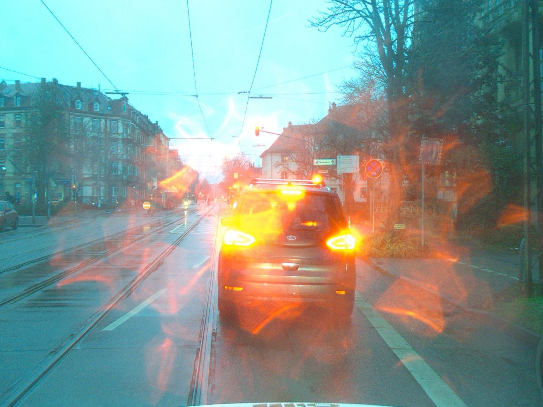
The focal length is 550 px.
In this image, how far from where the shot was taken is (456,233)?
2145 centimetres

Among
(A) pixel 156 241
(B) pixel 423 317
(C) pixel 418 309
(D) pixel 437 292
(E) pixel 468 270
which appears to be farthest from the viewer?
(A) pixel 156 241

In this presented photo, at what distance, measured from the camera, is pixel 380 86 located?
18037 mm

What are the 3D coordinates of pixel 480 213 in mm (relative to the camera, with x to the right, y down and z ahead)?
(6905, 328, 18131)

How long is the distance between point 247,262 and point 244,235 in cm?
31

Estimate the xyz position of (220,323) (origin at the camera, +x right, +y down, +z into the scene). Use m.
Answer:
(-0.62, 1.38, 6.61)

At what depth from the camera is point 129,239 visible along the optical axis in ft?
156

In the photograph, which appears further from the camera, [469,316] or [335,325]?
[469,316]

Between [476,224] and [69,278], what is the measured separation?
13.2 m

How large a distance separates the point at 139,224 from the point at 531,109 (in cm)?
4275

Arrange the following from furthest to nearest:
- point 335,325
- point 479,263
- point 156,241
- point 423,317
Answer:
1. point 156,241
2. point 479,263
3. point 423,317
4. point 335,325

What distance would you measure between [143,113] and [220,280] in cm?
4296

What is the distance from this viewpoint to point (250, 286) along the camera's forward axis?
6.67 m

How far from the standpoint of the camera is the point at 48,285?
33.2ft

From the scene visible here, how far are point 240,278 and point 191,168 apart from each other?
140 feet

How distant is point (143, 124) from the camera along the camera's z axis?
47.7 m

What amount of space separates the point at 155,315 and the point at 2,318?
6.56ft

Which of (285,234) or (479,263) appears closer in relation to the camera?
(285,234)

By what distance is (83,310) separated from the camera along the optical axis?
24.9 feet

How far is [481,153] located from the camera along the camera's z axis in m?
18.1

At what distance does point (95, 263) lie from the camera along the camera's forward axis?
13.6 metres

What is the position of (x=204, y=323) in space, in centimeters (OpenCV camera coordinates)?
(-80, 137, 654)

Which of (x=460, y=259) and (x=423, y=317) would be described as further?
(x=460, y=259)
